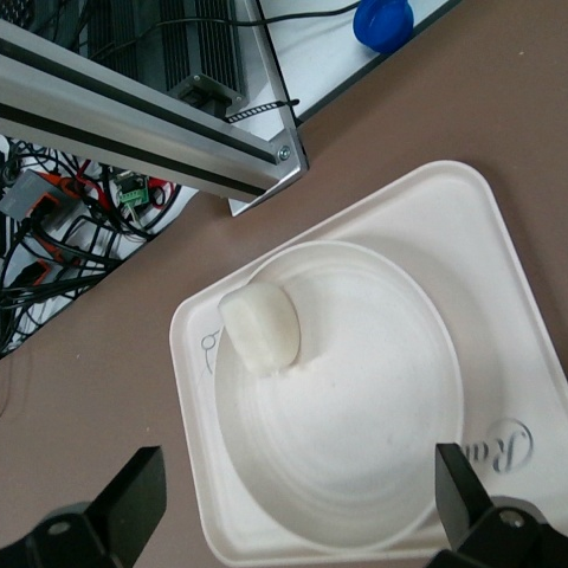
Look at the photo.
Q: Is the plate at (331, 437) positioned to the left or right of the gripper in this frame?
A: Right.
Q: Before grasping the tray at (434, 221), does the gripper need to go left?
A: No.
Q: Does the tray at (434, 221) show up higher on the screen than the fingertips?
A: Yes.
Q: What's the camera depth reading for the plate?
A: Approx. 322 mm.
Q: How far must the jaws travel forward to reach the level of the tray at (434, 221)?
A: Approx. 131 mm.
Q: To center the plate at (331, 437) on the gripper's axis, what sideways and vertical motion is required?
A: Right by 13 mm; down by 65 mm.
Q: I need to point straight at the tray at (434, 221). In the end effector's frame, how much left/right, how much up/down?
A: Right by 77 mm; up by 85 mm.
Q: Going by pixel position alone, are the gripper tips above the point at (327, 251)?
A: No.
